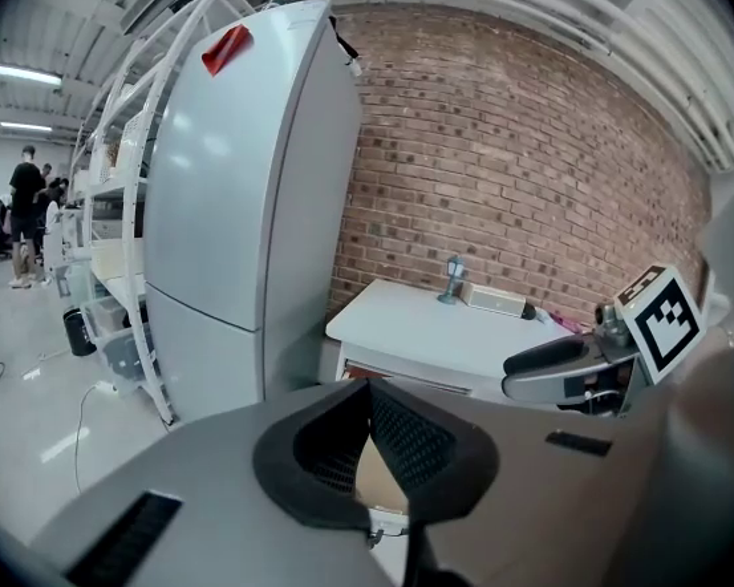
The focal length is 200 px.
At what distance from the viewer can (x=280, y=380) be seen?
608 mm

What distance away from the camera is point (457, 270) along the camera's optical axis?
70.3cm

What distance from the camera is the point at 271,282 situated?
1.470 feet

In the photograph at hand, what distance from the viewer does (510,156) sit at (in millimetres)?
708

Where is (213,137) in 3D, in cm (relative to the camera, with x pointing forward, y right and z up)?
(31.5, -35.3, 35.1)

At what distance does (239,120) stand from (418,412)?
1.813 feet

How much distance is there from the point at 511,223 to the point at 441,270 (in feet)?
1.333

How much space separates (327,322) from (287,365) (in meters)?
0.434

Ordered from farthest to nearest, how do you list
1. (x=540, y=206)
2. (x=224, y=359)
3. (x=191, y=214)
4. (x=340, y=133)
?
(x=540, y=206)
(x=340, y=133)
(x=224, y=359)
(x=191, y=214)

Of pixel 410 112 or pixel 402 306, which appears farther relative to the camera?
pixel 410 112

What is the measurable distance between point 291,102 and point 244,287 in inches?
15.72

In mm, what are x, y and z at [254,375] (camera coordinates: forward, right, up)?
(444, -278, -205)

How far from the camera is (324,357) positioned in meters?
1.076

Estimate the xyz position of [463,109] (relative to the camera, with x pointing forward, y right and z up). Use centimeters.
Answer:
(69.1, 46.8, 87.7)

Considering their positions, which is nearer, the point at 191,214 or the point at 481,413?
the point at 481,413

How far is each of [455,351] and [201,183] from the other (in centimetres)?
68.3

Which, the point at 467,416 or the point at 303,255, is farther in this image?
the point at 303,255

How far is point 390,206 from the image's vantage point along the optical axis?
0.865 m

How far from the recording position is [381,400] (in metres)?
0.088

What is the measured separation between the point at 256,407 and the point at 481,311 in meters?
0.821

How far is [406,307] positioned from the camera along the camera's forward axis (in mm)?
620

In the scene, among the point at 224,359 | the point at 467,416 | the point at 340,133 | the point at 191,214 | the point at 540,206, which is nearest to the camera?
the point at 467,416

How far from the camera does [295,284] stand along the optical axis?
580 millimetres
